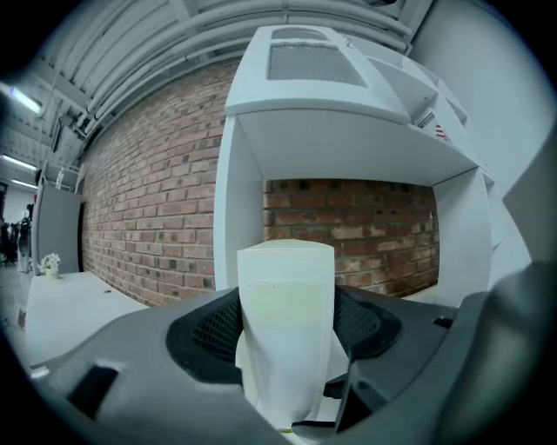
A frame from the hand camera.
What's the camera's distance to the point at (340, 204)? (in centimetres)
42.9
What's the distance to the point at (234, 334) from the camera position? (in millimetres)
65
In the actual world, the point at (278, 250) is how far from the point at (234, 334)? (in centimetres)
6.2
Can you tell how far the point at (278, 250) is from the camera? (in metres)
0.069
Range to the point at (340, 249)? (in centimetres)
41.3
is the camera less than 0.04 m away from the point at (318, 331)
No.
